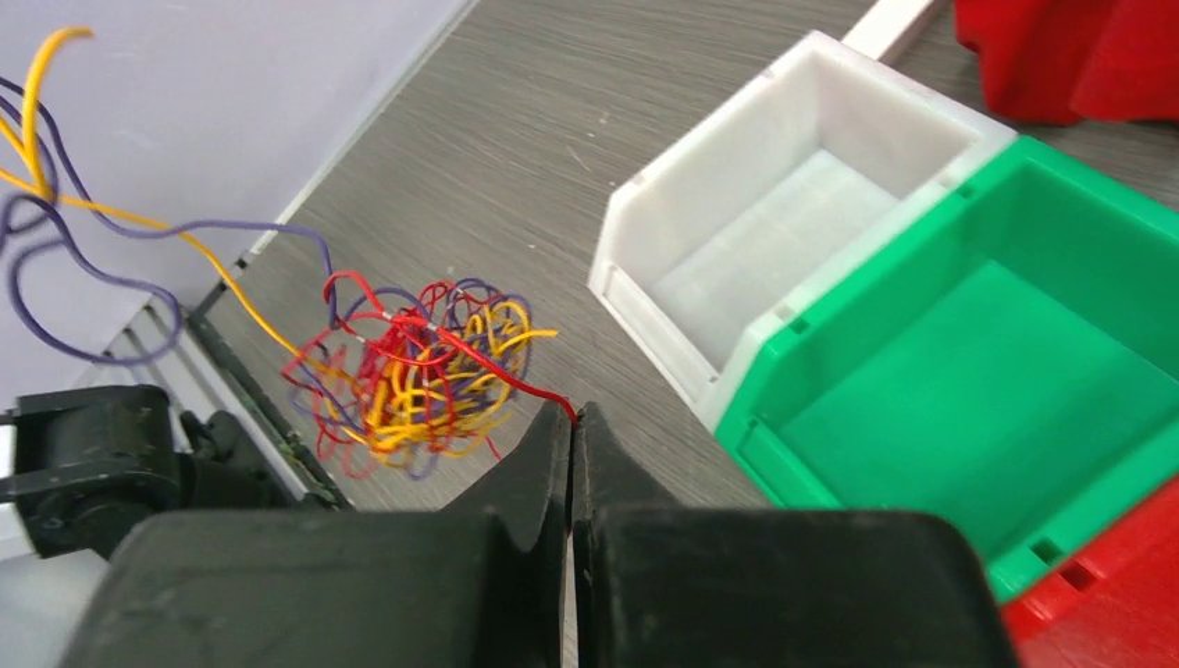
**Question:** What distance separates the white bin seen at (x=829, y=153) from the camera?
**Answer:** 37.1cm

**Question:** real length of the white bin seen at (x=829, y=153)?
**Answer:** 18.4cm

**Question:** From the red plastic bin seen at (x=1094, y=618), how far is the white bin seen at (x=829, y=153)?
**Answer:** 27.0cm

